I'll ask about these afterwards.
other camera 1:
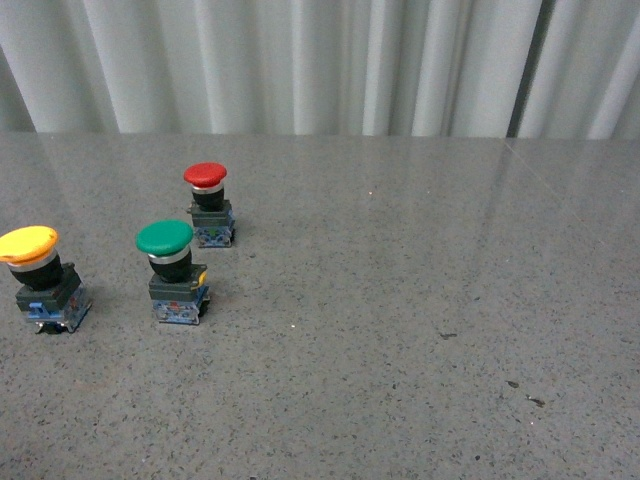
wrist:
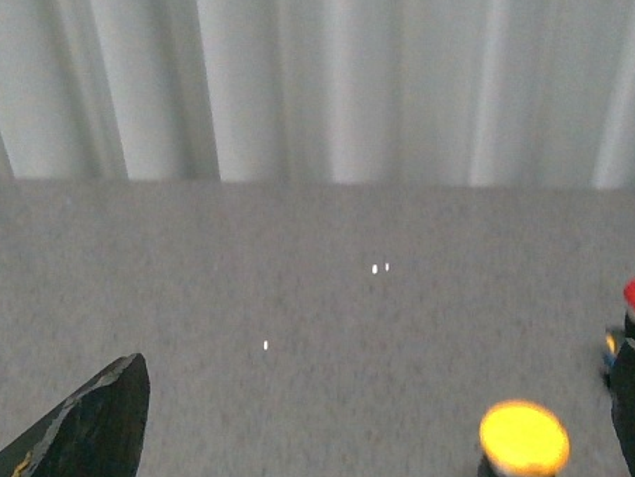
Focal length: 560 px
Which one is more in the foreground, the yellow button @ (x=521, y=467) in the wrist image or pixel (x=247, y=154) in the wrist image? the yellow button @ (x=521, y=467) in the wrist image
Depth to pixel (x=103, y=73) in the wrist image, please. 66.5 centimetres
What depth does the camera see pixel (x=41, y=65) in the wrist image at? 67.7 centimetres
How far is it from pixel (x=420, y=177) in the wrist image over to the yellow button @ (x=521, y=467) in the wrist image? 47.8 centimetres
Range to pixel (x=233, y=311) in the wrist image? 46.7 centimetres
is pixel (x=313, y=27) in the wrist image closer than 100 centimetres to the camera yes
